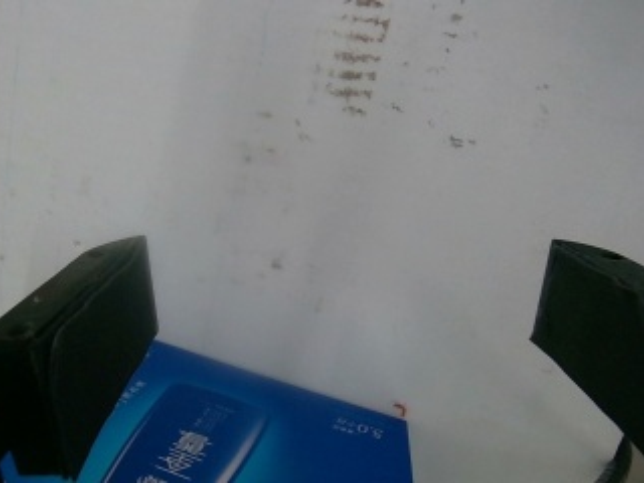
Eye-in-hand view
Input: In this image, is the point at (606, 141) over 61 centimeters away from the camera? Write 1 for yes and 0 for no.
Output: 0
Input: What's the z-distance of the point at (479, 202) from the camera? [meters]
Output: 0.284
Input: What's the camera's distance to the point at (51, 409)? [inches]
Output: 2.4
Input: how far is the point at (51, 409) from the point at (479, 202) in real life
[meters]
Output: 0.268
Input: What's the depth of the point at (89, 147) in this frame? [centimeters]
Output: 30.9
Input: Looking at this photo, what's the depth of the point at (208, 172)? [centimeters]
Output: 30.2
